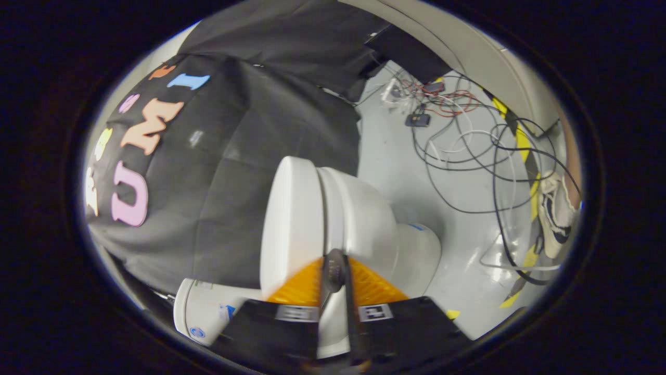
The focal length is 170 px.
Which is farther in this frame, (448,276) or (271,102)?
(271,102)

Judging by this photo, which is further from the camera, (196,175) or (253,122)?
(253,122)

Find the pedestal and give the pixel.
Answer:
(419, 255)

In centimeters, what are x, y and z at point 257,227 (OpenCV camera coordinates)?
(-33.3, 15.8, 64.8)

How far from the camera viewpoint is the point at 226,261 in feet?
1.76

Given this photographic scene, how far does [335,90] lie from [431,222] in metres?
1.09

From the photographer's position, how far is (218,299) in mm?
307

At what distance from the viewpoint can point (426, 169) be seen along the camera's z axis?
496 mm

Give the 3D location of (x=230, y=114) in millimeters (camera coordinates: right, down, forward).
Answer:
(-512, -440, 619)

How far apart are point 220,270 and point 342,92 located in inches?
53.54

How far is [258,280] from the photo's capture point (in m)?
0.60

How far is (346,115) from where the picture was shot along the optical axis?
100.3 centimetres

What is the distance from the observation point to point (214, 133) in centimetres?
57.0

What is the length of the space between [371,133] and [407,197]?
19.14 inches

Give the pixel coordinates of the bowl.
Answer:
(364, 213)

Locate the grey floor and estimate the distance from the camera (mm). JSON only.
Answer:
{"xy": [385, 156], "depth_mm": 700}

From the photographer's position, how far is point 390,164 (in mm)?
665

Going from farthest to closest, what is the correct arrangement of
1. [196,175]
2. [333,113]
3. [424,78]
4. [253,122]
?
[333,113], [253,122], [196,175], [424,78]

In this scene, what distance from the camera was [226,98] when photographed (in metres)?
0.60

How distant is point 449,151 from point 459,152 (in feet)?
0.11
